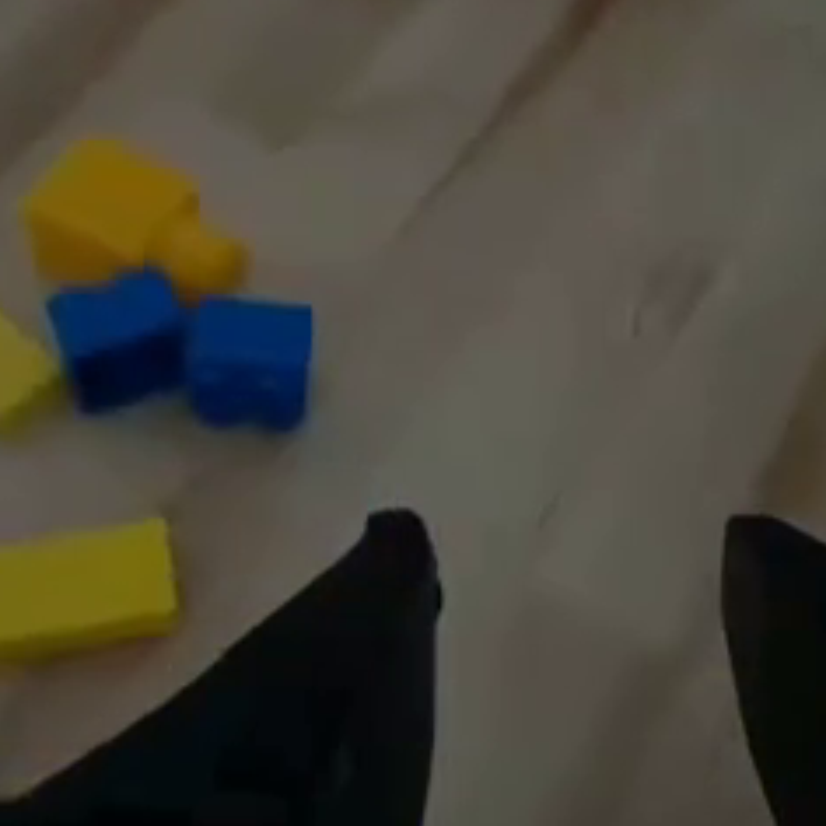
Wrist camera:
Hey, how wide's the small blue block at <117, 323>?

0.030 metres

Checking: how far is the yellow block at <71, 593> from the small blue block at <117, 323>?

0.069 metres

